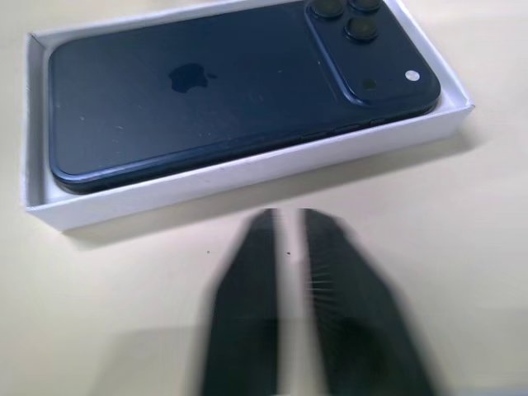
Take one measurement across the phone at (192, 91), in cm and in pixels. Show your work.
Physical size ~ 15.4 cm
Endpoints: (49, 124), (410, 41)
Size in pixels = sqrt((410 - 49)**2 + (124 - 41)**2) = 370 px
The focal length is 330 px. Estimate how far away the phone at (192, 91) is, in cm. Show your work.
Distance = focal length * physical size / size in pixels = 330 * 15.4 / 370 = 13.7 cm
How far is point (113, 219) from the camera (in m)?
0.127
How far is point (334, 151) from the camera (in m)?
0.129
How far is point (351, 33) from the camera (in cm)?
14.1
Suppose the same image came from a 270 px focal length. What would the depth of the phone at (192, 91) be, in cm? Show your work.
Distance = focal length * physical size / size in pixels = 270 * 15.4 / 370 = 11.2 cm
